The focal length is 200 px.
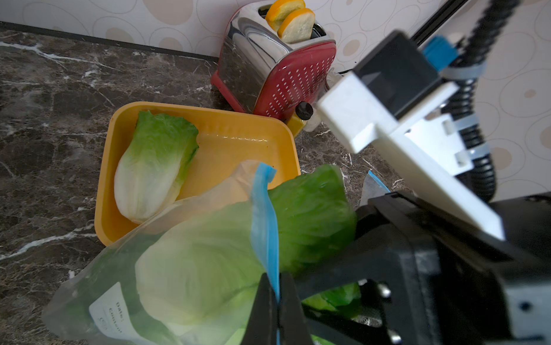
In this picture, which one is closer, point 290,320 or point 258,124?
point 290,320

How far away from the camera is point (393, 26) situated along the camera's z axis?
0.642 metres

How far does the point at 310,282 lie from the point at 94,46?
2.047 feet

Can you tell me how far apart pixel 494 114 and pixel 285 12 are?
2.054ft

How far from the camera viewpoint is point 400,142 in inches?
3.41

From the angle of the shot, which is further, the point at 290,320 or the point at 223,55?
the point at 223,55

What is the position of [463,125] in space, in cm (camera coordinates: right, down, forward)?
(8.7, -2.1, 9.2)

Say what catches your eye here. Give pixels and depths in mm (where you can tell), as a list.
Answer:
- yellow tray (227, 137): 478 mm
- zipper bag (116, 285)

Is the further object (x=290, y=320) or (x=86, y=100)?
(x=86, y=100)

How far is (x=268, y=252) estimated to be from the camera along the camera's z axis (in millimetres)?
96

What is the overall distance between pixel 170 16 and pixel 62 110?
29.9 cm

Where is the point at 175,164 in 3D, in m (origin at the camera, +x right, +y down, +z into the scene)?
(-0.169, -0.012, 0.334)

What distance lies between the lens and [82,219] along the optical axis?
1.082 feet

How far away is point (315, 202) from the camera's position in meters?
0.118

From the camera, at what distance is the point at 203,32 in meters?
0.522

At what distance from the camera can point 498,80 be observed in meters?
0.538

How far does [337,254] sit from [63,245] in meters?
0.424

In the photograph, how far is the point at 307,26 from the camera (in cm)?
41.3
